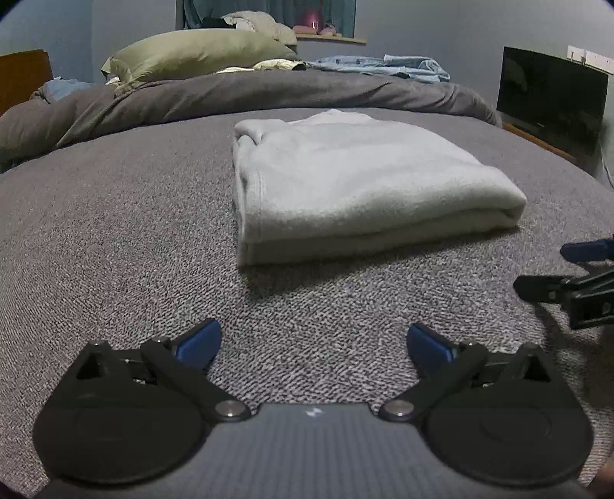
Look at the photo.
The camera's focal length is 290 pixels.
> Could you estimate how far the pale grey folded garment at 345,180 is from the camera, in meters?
about 0.189 meters
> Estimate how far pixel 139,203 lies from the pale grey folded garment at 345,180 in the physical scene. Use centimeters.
about 23.3 centimeters
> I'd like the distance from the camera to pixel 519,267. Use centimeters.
about 18.9 centimeters
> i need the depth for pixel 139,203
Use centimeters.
about 27.4 centimeters
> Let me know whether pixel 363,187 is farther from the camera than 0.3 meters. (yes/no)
no
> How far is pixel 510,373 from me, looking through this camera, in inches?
about 2.7 inches
